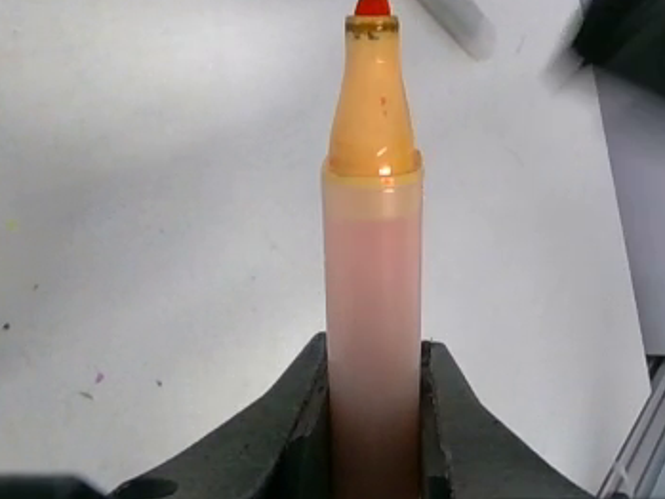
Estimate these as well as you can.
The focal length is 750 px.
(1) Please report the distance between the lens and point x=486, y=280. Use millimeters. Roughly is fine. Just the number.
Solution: 432
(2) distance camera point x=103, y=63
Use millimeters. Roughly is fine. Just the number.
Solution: 250
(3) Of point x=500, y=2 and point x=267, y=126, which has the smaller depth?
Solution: point x=267, y=126
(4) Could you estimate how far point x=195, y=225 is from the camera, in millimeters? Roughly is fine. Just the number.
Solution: 274
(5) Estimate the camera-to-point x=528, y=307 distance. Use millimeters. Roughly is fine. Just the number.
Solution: 472
